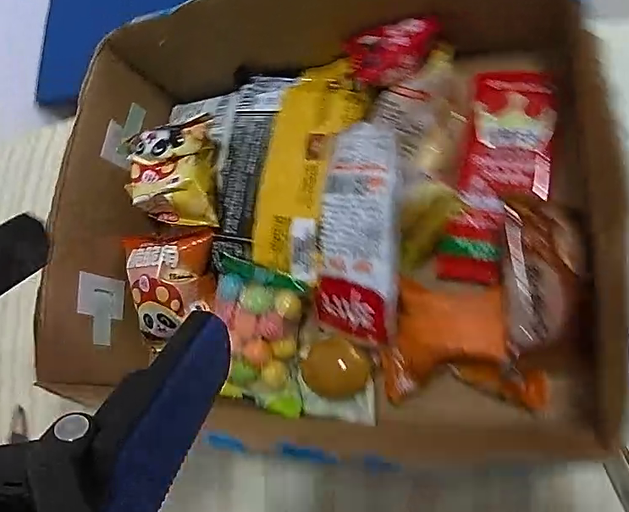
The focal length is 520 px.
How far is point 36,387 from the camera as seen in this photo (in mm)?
462

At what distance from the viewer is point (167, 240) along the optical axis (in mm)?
348

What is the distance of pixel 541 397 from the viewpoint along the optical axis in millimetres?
244

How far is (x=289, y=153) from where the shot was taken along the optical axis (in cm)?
31.6

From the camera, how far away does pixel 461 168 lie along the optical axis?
26.6 cm

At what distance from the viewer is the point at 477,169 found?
0.895 ft

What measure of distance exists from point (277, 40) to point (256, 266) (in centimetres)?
14.3

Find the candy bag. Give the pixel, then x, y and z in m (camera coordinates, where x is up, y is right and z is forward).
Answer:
(258, 332), at (-0.045, -0.034, 0.306)

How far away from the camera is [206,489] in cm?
34.9

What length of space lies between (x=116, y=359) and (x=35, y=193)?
0.278 metres

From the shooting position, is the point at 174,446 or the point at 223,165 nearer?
the point at 174,446

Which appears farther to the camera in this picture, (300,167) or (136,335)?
(136,335)

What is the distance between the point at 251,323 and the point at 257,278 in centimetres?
2.7

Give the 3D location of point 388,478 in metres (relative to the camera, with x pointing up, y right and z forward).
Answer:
(-0.135, 0.038, 0.293)

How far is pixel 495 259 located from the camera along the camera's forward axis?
24.1 centimetres

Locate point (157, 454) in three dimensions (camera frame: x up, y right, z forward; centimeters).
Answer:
(-3.5, -2.9, 8.5)

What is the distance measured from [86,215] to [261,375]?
164 mm

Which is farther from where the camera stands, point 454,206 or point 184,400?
point 454,206

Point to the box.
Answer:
(590, 160)
